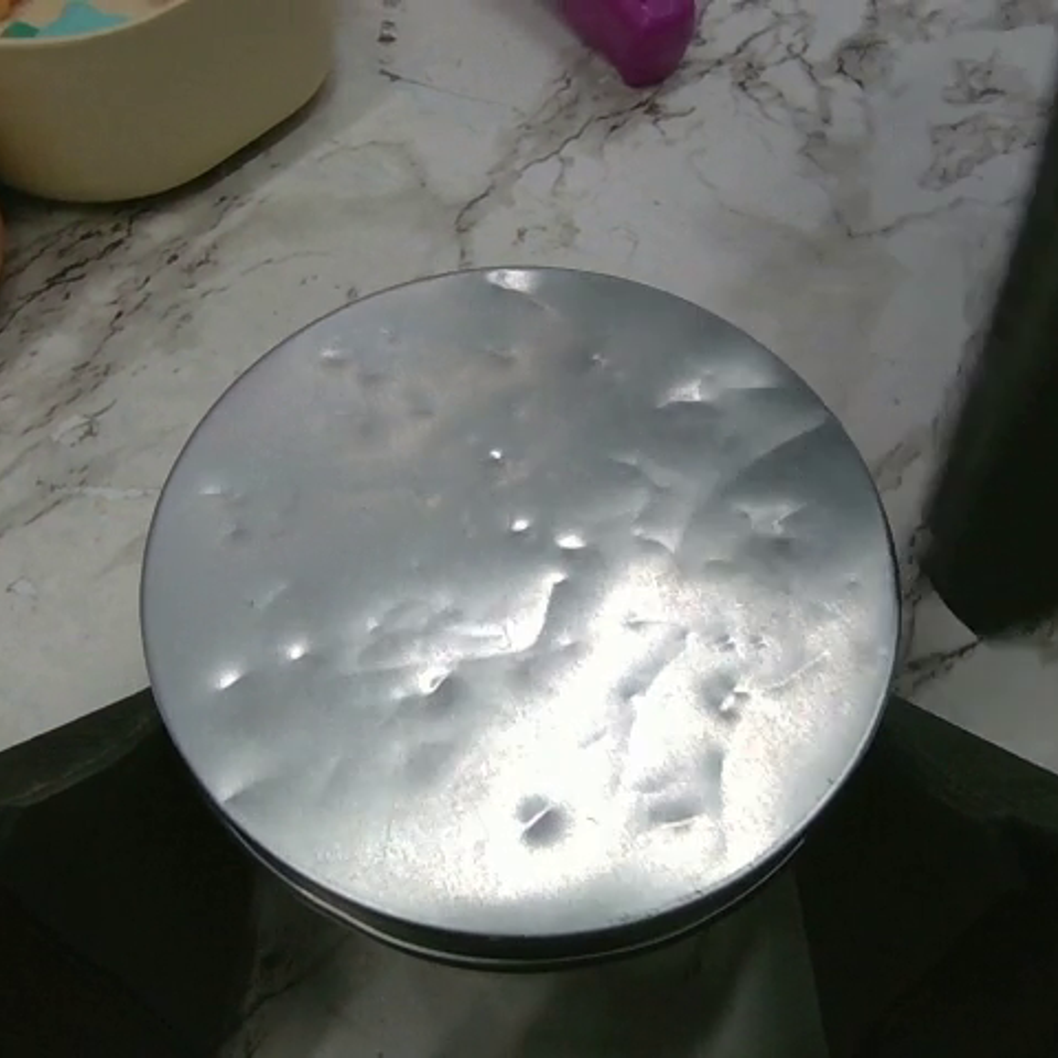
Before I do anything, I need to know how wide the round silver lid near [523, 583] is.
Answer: about 7.9 cm
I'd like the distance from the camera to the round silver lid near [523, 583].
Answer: about 9.0 cm
